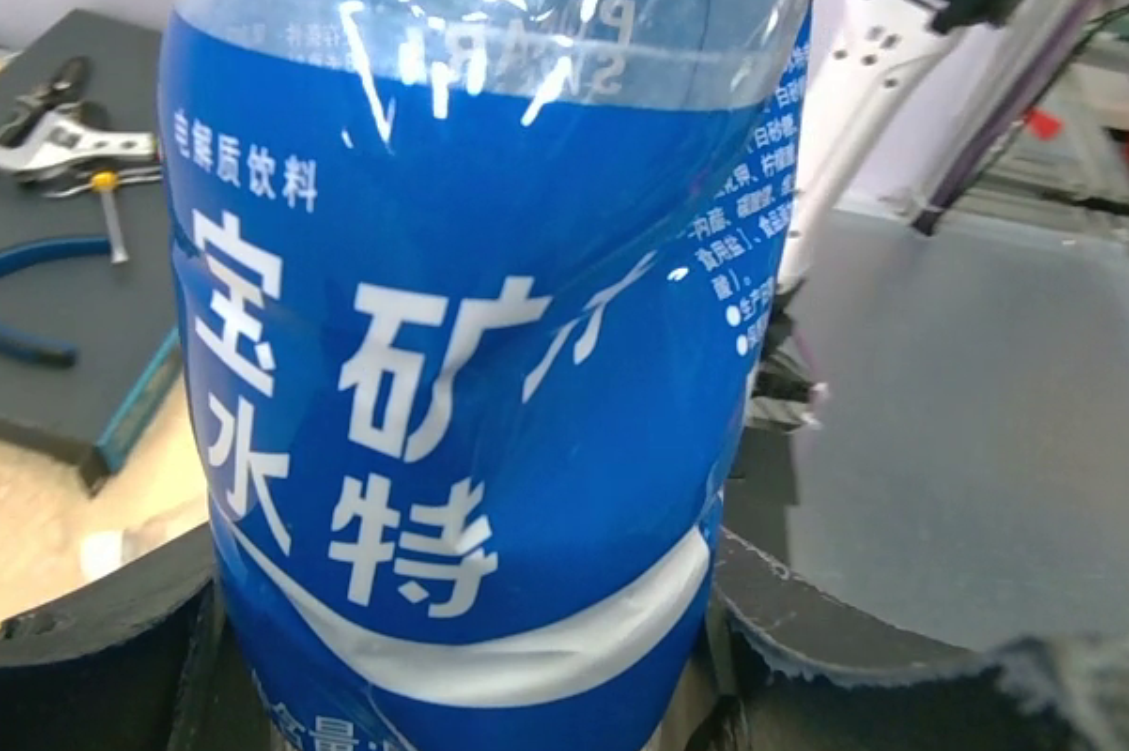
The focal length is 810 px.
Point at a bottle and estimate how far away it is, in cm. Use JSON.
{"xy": [476, 55], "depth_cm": 5.4}
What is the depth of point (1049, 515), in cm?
66.0
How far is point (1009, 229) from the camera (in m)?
0.891
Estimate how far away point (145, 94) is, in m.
0.750
